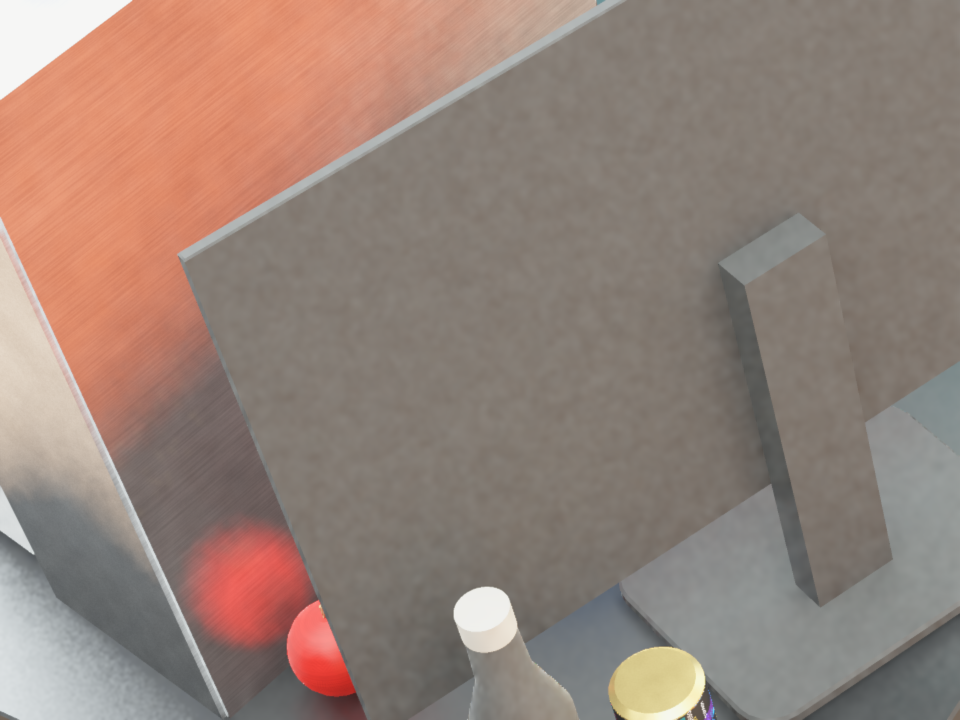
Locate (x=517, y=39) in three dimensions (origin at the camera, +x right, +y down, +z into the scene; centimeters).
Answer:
(2.2, -19.1, 181.8)

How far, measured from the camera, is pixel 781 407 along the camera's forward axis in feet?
5.602

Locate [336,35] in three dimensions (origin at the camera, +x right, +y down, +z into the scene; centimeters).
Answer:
(-8.0, -18.2, 171.1)

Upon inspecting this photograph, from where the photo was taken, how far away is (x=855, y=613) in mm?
1813

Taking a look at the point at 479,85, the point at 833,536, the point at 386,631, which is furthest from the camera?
the point at 833,536

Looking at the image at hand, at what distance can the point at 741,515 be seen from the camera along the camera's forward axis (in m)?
1.889

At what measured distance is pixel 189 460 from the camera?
1.765 metres

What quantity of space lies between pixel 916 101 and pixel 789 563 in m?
0.323

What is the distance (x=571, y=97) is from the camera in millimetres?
1537

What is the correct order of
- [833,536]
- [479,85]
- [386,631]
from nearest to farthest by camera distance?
[479,85] < [386,631] < [833,536]

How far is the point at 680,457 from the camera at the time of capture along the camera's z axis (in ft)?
5.660

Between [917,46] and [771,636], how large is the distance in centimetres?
37.7

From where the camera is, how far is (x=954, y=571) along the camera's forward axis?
1.818 m

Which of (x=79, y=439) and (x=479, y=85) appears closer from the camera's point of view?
(x=479, y=85)

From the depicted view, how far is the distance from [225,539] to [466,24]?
0.336 meters

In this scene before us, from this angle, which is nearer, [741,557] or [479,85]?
[479,85]

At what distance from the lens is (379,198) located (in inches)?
59.20

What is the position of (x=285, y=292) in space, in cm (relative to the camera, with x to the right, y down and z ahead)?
(-9.6, -3.3, 150.3)

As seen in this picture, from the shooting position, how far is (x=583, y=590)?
1740mm

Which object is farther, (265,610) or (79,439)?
(265,610)

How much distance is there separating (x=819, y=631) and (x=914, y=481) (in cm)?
12.7

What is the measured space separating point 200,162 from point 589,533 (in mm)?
301

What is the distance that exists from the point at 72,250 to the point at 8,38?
120mm
